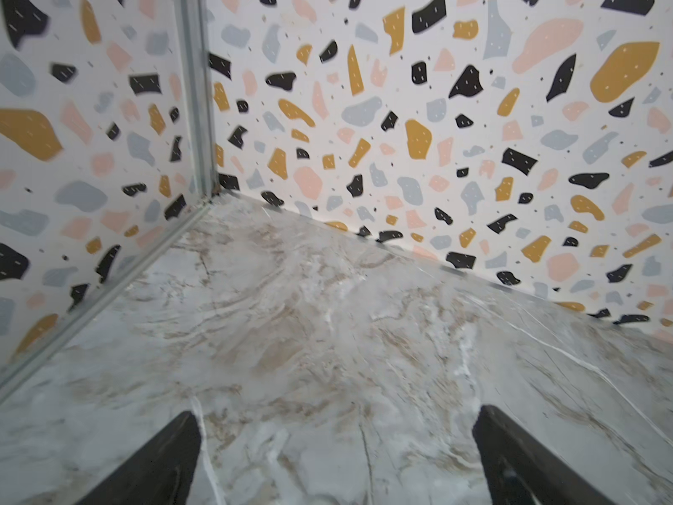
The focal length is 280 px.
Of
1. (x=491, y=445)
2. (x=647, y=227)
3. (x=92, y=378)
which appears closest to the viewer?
(x=491, y=445)

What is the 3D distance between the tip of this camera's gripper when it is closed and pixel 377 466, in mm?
246

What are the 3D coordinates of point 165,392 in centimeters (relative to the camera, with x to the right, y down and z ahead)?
(-18.0, 13.7, 29.1)

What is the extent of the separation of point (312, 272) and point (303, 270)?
0.63 inches

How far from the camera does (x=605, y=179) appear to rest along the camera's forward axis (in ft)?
1.435

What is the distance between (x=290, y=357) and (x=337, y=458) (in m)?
0.115

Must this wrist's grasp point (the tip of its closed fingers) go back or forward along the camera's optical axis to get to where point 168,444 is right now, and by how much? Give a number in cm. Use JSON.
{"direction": "back", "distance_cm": 1.9}

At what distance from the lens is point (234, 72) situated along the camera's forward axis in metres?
0.467

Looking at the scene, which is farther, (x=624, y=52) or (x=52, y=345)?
(x=624, y=52)

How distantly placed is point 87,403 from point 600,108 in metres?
0.691

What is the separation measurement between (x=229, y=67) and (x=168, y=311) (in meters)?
0.364

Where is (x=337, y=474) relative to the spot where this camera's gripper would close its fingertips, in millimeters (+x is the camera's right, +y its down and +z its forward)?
(1, 149, 178)

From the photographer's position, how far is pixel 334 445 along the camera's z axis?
0.287 m

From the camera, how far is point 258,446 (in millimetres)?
273

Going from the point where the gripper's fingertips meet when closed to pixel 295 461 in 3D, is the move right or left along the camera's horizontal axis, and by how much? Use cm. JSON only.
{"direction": "left", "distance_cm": 4.0}

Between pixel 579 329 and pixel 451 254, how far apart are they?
9.74 inches

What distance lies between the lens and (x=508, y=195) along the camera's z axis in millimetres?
482

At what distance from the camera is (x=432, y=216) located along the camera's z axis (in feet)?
1.751

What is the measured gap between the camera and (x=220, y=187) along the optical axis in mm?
597

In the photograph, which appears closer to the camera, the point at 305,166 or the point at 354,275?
the point at 354,275

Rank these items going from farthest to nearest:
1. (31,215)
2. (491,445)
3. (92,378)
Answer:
1. (31,215)
2. (92,378)
3. (491,445)

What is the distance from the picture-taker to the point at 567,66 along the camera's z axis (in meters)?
0.376

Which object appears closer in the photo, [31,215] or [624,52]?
[31,215]

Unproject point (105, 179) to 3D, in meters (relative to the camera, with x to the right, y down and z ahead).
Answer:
(-0.308, -0.090, 0.382)

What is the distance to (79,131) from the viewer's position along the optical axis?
335 mm

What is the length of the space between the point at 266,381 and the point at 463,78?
45.6 centimetres

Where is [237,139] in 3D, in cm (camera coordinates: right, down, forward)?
(-18.4, -19.3, 53.2)
